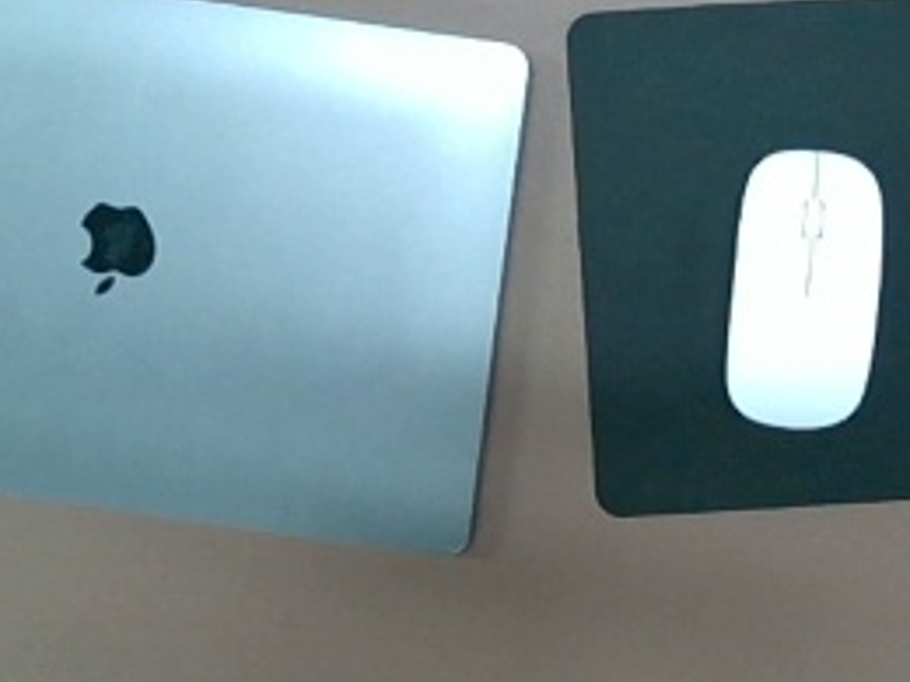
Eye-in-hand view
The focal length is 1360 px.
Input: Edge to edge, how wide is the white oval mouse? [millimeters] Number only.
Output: 59
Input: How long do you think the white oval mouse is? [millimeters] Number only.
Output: 115
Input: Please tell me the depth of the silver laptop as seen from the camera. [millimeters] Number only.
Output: 543
